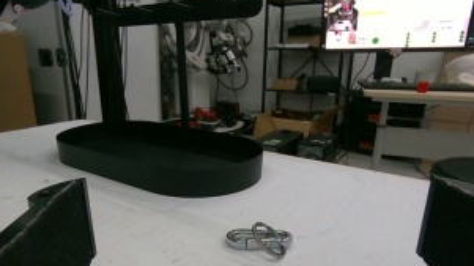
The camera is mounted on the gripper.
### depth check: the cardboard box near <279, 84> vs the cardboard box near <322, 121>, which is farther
cardboard box near <279, 84>

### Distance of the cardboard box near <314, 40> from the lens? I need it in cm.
309.0

